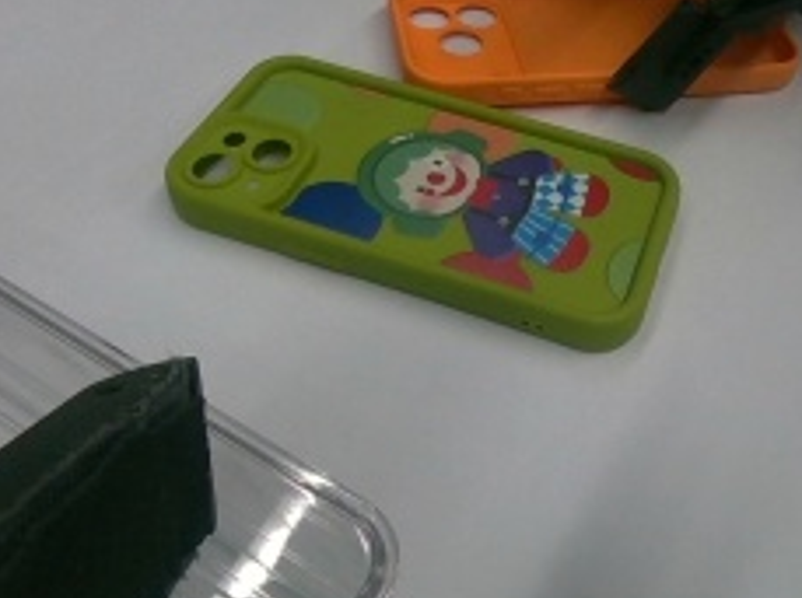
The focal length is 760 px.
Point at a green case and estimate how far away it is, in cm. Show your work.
Pixel: (432, 194)
Opposite edges: (205, 120), (655, 263)
Span in pixels = √((655 - 205)² + (263 - 120)²) = 472 px
Physical span ≈ 14.9 cm
Depth = focal length × physical span / span in pixels = 760 × 14.9 / 472 = 24.0 cm
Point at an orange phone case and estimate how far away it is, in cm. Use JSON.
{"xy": [520, 33], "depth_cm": 29.9}
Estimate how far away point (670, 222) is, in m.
0.233
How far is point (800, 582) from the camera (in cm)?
18.3
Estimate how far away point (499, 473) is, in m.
0.193
